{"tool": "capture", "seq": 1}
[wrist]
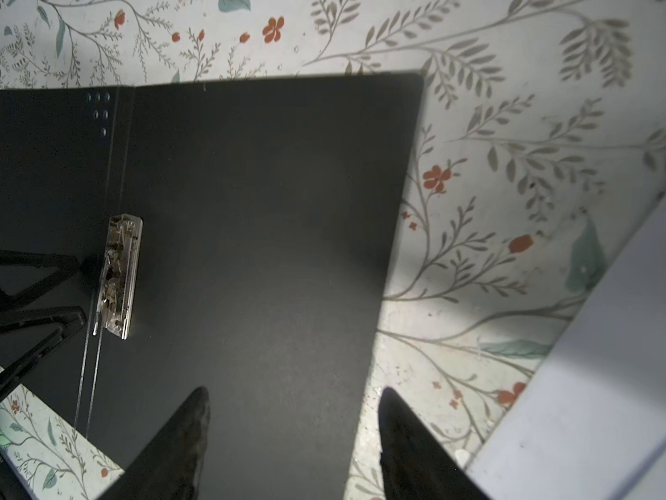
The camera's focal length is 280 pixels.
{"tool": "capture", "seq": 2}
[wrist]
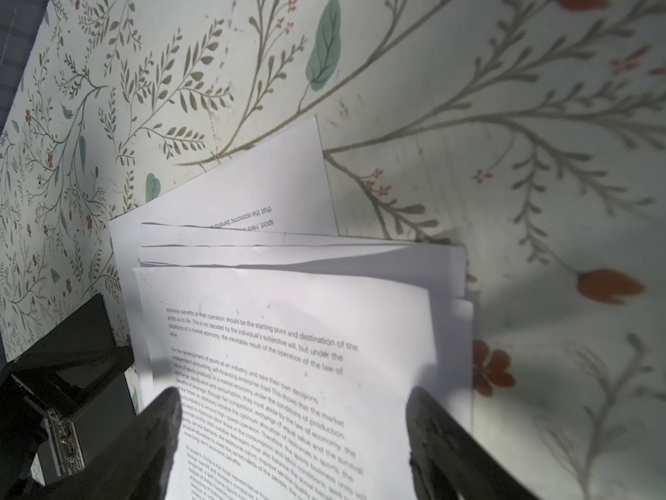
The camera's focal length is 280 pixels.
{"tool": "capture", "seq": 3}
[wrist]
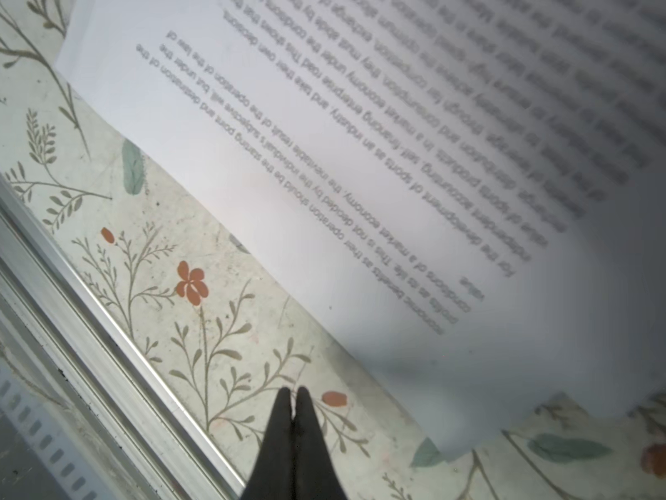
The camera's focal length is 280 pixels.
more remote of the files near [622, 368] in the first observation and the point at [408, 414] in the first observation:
The files near [622, 368] in the first observation.
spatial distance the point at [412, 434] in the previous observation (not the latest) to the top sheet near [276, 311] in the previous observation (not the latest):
2.9 inches.
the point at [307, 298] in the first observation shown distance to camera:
6.9 inches.
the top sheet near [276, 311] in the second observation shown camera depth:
5.6 inches.
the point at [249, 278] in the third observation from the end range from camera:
7.3 inches.
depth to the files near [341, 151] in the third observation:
3.9 inches.
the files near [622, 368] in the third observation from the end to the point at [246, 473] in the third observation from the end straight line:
8.2 inches.
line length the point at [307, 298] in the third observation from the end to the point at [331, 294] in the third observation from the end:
0.6 inches.
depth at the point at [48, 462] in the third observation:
6.4 inches.
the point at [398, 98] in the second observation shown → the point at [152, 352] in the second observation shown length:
9.3 inches.
